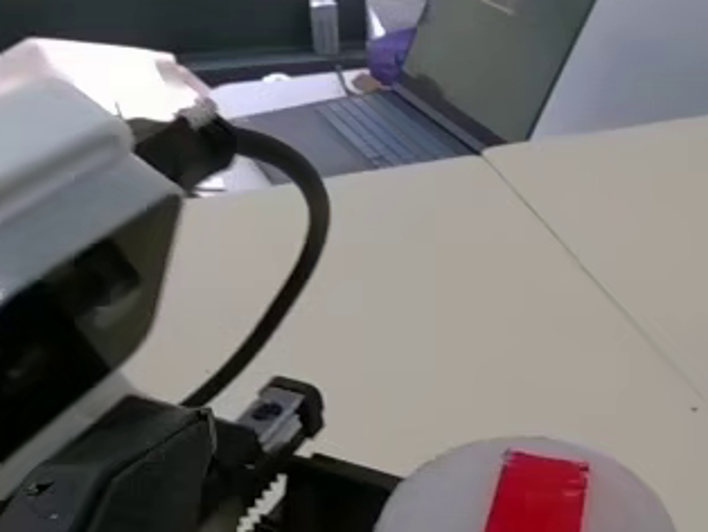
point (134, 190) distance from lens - 0.132 metres
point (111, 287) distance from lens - 0.132 metres
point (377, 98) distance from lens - 1.106 metres
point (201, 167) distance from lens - 0.163 metres
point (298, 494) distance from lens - 0.175 metres
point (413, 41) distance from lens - 1.124 metres
